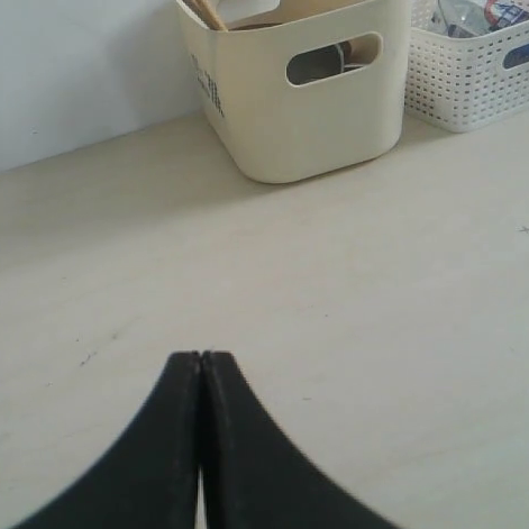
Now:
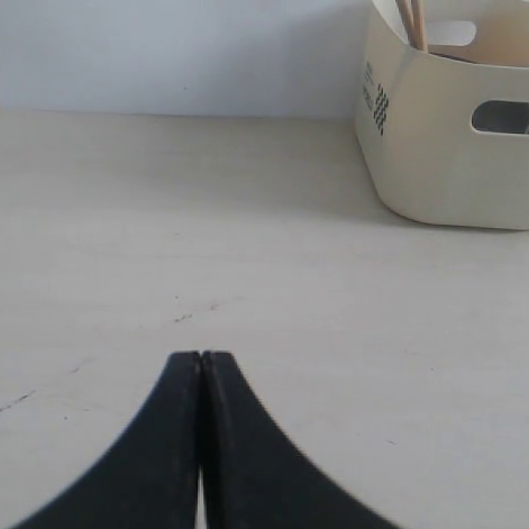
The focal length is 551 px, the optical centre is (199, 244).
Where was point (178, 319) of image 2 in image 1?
[83, 361]
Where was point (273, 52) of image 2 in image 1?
[104, 71]
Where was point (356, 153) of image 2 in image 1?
[214, 139]
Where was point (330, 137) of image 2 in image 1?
[187, 132]
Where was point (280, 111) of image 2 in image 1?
[134, 124]
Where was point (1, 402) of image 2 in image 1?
out of view
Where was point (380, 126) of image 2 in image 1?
[219, 109]
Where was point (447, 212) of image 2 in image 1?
[304, 166]
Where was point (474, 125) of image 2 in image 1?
[292, 81]
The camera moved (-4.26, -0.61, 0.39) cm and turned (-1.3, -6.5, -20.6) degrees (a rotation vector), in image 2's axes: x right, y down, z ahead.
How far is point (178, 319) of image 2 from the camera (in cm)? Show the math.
Same point in image 1: (83, 361)
Lens distortion: small
Corrected for the turn = (83, 361) rotated by (1.3, 6.5, 20.6) degrees = (116, 310)
Disparity in x = 116 - 178 = -62 px
Pixels from centre = 116 - 199 = -83 px
Depth = (focal length * move right - pixels from centre * move ahead) / disparity = (551 * (-4.26) - (-83) * 0.39) / (-62) = (-2347.26 - (-32.37)) / (-62) = -2314.89 / (-62) = 37.3 cm
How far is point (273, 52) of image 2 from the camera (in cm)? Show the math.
Same point in image 1: (104, 71)
Lens distortion: small
Corrected for the turn = (104, 71) rotated by (1.3, 6.5, 20.6) degrees = (234, 47)
Disparity in x = 234 - 273 = -39 px
Pixels from centre = 234 - 199 = 35 px
Depth = (focal length * move right - pixels from centre * move ahead) / disparity = (551 * (-4.26) - 35 * 0.39) / (-39) = (-2347.26 - 13.65) / (-39) = -2360.91 / (-39) = 60.5 cm
